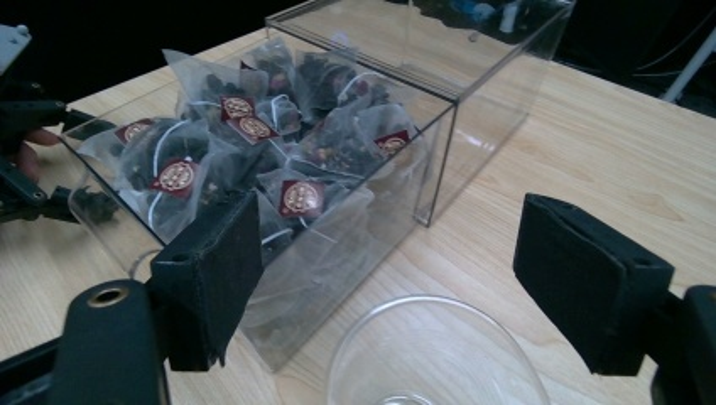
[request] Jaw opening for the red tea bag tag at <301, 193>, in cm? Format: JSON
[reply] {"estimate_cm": 1.9}
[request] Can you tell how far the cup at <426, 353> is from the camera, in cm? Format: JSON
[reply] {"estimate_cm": 21.3}
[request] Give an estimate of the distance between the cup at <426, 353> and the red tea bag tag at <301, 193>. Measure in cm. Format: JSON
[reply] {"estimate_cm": 12.2}
